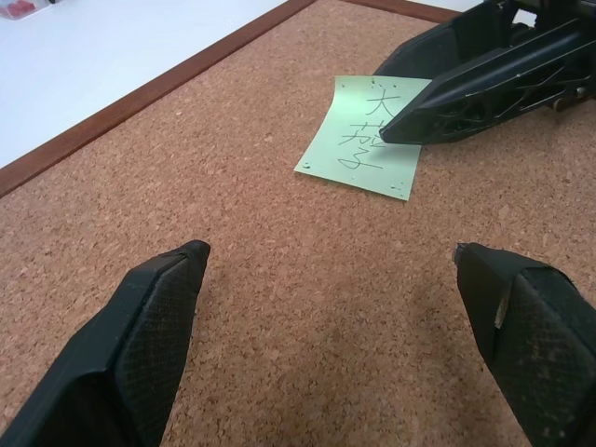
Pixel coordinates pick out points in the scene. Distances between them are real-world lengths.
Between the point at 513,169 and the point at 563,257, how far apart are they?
4.6 centimetres

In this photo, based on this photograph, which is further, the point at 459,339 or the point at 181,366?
the point at 459,339

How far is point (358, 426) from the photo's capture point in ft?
0.337

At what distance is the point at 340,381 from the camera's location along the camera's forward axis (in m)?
0.110

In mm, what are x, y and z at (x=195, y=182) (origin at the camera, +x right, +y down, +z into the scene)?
(-47, -20, 168)

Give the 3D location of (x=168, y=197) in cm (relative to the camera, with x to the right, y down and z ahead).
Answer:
(-5.8, -1.2, 16.2)

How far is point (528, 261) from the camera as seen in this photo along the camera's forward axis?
3.08 inches

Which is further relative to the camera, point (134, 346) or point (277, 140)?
point (277, 140)

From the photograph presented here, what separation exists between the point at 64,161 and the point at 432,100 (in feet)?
0.582

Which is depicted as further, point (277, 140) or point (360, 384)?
point (277, 140)

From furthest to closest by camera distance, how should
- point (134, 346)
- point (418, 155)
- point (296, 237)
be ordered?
point (418, 155) → point (296, 237) → point (134, 346)

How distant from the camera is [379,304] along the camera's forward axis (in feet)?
0.409

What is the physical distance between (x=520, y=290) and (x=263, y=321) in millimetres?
79

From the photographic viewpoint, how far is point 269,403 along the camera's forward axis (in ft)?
0.354

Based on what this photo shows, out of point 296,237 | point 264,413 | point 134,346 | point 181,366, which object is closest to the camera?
point 134,346

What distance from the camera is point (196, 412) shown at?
108 millimetres

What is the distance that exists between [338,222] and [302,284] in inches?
1.24

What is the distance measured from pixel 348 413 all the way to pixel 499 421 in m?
0.042

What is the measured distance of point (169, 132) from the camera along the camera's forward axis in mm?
192

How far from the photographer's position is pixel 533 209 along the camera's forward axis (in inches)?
5.70

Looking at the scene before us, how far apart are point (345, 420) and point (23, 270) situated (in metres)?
0.134

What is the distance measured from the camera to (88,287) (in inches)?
5.39

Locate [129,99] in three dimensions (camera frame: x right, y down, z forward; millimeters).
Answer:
(-99, -74, 213)
